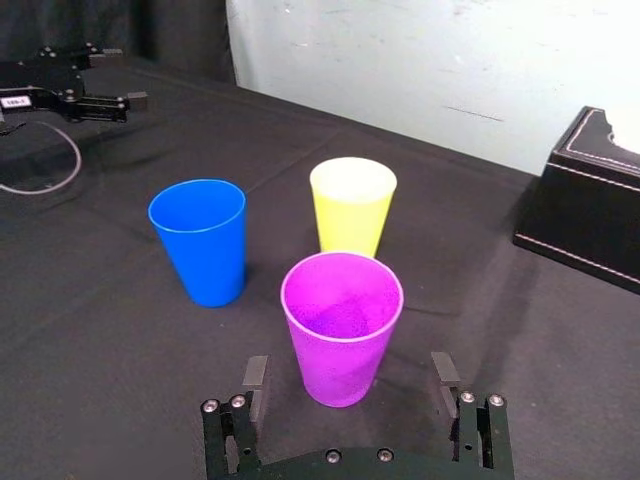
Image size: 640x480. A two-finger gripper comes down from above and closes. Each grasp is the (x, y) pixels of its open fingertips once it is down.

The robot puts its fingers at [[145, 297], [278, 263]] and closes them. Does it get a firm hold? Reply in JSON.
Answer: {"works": false, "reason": "slips"}

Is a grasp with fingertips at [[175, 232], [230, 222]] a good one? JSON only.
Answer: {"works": false, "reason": "too_narrow"}

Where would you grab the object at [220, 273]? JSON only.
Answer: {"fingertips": [[143, 250], [262, 226]]}

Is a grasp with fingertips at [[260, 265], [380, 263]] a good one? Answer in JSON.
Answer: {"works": false, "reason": "misses"}

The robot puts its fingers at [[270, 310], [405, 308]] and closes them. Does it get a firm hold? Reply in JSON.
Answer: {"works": true}

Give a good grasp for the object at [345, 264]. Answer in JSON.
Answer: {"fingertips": [[264, 318], [415, 331]]}

